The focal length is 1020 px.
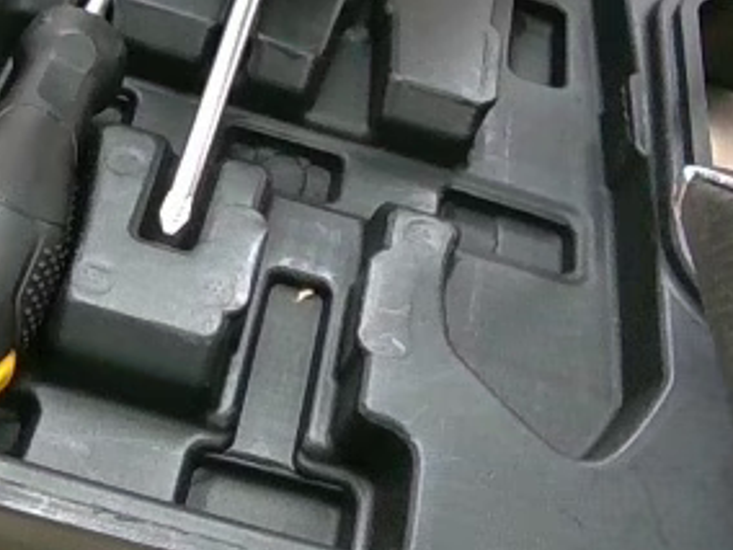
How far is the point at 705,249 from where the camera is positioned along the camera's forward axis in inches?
4.01

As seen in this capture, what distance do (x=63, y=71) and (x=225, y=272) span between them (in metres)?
0.046

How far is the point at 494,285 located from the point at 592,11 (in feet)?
0.301

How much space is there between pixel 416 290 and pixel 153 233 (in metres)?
0.045

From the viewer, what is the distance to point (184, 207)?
172mm

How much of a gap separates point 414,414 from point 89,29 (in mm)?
89

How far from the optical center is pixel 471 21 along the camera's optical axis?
21.4cm

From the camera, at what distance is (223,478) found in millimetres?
161

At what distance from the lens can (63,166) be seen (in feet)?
0.537

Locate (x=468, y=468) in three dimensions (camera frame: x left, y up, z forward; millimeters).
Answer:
(-15, -29, 158)

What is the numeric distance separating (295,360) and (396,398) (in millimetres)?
22

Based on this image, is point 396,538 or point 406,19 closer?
point 396,538

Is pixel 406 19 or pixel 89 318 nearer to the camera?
pixel 89 318

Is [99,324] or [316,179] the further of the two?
[316,179]

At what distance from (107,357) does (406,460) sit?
0.161 feet

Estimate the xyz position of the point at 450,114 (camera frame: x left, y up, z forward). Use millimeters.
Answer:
(-16, 31, 201)

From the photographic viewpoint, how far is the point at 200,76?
0.197m

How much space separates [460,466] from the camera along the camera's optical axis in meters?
0.158

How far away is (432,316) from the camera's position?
0.563ft

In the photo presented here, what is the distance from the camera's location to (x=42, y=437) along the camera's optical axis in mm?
153

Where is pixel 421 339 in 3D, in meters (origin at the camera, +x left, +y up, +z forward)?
(-0.009, -0.010, 0.168)
